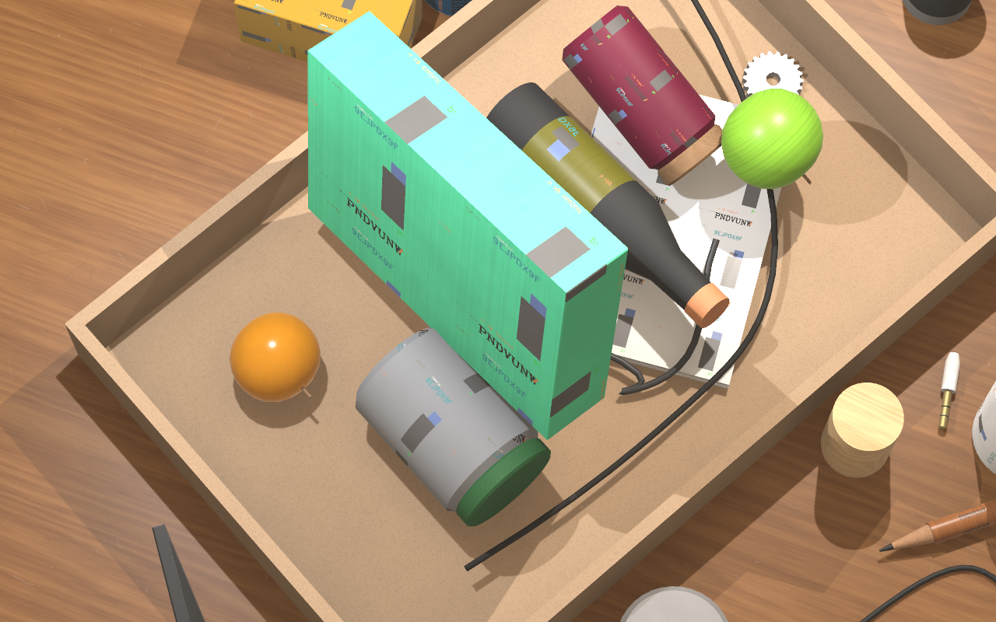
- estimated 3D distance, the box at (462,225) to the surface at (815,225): 0.36 meters
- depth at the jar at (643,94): 2.15 meters
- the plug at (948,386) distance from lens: 2.16 meters
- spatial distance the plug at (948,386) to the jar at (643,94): 0.32 meters
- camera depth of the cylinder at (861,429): 2.08 meters
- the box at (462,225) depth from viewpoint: 1.96 meters
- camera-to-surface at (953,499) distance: 2.14 meters
